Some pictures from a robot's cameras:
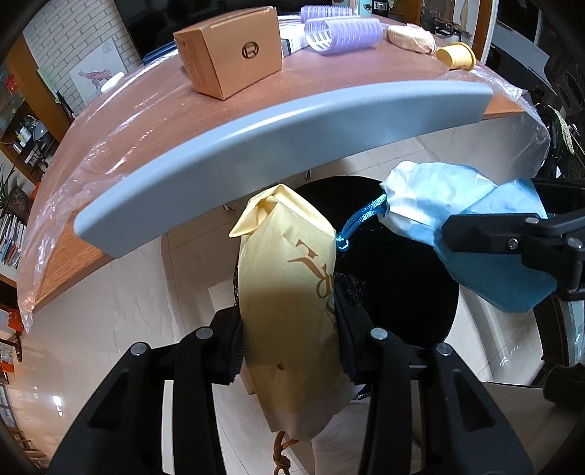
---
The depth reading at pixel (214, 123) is 11.7 cm.
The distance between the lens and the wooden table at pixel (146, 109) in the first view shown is 14.9 cm.
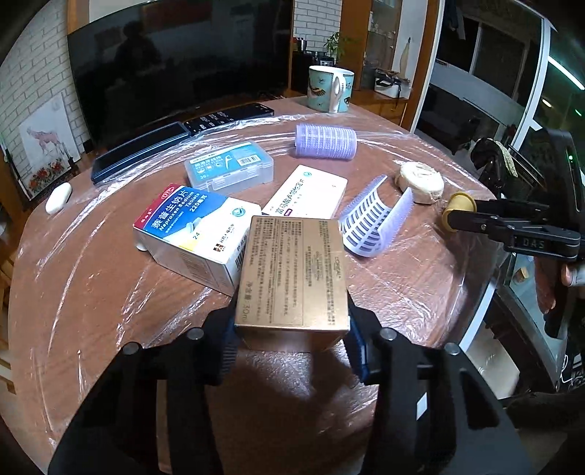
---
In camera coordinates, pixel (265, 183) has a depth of 21.9 cm.
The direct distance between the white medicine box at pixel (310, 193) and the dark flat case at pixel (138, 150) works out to 24.8 cm.
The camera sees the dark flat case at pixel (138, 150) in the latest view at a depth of 24.2 cm.
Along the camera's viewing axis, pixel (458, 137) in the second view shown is 207.4 cm out.
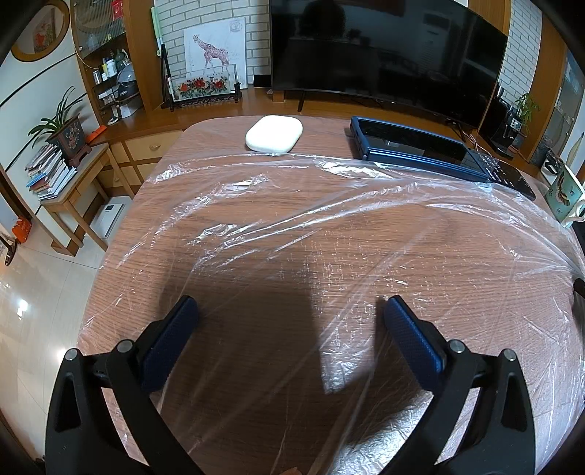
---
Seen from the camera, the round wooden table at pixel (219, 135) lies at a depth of 21.2 cm.
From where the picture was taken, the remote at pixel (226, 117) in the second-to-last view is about 31.7 cm away.
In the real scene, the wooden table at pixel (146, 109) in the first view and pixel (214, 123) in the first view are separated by 10.5 cm, point to point.
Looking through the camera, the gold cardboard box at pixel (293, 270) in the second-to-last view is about 9.5 cm away.
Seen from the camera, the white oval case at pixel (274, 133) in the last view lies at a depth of 18.6 cm.
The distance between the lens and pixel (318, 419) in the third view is 8.0 cm.
